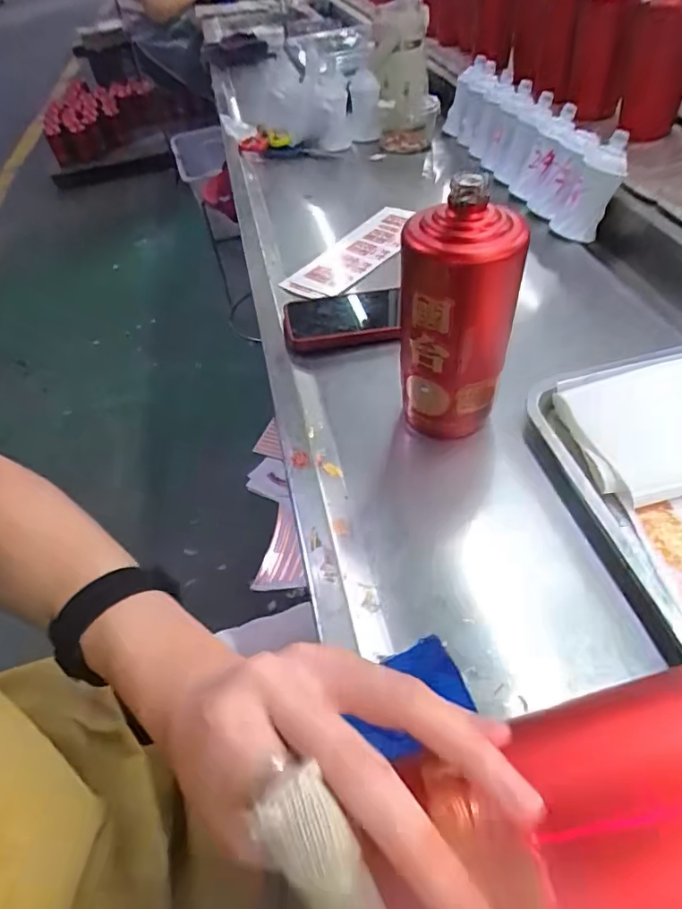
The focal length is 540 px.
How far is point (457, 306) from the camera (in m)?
0.372
